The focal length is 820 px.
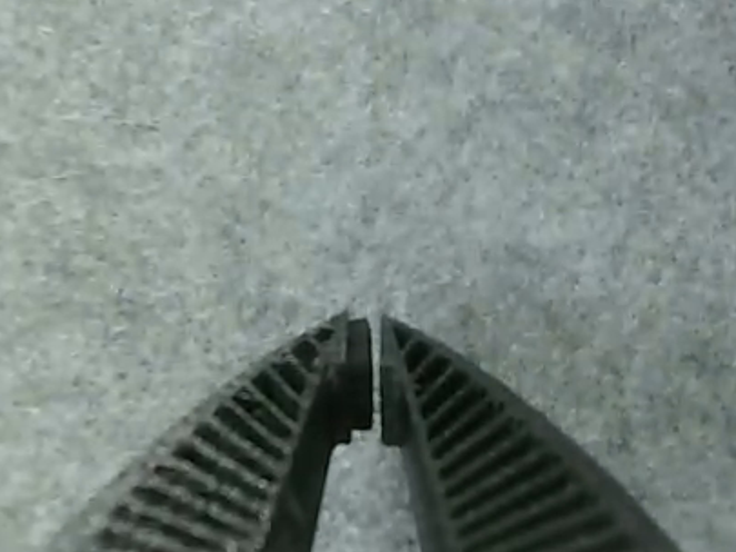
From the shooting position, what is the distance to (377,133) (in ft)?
0.475

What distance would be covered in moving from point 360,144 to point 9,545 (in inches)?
3.52

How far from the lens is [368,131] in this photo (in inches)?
5.71

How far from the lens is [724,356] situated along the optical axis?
13.9 centimetres

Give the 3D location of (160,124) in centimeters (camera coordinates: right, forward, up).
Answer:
(-3.7, 14.8, 2.7)

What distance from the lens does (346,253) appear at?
0.144 metres

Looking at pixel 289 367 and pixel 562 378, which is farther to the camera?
pixel 562 378

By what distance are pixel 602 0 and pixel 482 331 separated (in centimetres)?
6.3

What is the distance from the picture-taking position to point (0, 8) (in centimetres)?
15.1

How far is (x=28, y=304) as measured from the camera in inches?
5.80

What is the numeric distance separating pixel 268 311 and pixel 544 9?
7.2cm

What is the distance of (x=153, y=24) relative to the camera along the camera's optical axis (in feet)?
0.489

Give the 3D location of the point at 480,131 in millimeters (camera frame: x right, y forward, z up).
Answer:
(20, 143, 25)

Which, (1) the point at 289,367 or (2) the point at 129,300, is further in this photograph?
(2) the point at 129,300

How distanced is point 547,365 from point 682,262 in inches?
1.16

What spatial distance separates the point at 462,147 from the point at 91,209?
2.59 inches

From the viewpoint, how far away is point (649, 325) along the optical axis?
14.0cm

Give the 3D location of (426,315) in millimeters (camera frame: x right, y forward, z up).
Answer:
(10, 142, -7)

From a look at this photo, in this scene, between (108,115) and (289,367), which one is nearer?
(289,367)

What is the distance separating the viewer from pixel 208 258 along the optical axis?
146 mm

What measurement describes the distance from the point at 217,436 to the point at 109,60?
80 millimetres
